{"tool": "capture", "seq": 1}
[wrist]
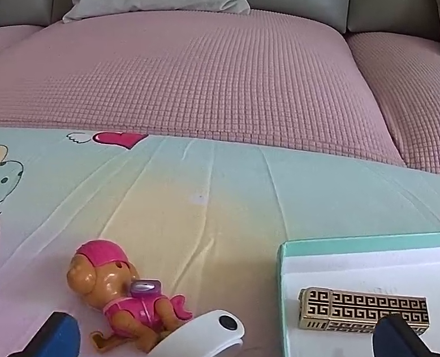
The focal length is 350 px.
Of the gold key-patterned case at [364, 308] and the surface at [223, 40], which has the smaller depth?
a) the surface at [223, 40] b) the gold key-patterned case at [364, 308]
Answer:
b) the gold key-patterned case at [364, 308]
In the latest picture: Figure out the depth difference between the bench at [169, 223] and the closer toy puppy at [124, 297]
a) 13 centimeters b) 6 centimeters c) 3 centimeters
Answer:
b) 6 centimeters
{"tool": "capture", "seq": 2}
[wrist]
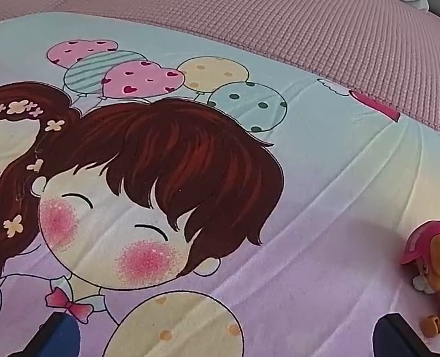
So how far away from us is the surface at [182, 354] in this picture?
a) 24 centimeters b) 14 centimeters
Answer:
b) 14 centimeters
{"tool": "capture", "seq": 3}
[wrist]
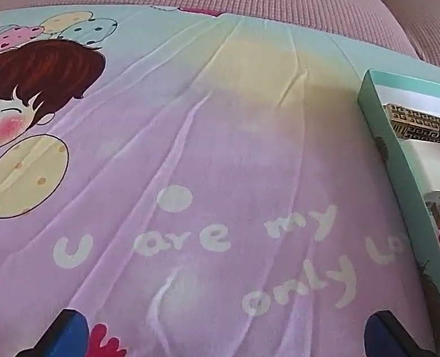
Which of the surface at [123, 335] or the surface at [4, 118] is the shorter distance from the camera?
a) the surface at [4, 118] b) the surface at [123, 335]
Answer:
b) the surface at [123, 335]
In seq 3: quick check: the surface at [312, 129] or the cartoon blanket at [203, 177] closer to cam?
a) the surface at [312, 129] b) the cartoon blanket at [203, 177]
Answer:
b) the cartoon blanket at [203, 177]
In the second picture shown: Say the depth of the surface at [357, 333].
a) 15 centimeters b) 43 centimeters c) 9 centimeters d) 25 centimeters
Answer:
a) 15 centimeters
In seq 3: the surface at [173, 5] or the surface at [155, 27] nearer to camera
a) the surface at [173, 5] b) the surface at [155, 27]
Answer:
b) the surface at [155, 27]
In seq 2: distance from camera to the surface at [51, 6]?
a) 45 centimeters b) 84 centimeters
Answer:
a) 45 centimeters
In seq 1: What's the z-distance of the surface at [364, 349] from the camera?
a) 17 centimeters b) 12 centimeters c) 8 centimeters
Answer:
a) 17 centimeters
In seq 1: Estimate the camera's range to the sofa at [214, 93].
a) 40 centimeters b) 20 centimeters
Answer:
a) 40 centimeters
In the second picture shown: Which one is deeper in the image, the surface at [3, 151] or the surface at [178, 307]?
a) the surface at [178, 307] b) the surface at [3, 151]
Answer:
b) the surface at [3, 151]
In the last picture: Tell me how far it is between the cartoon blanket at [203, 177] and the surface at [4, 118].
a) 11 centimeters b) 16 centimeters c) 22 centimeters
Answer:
b) 16 centimeters
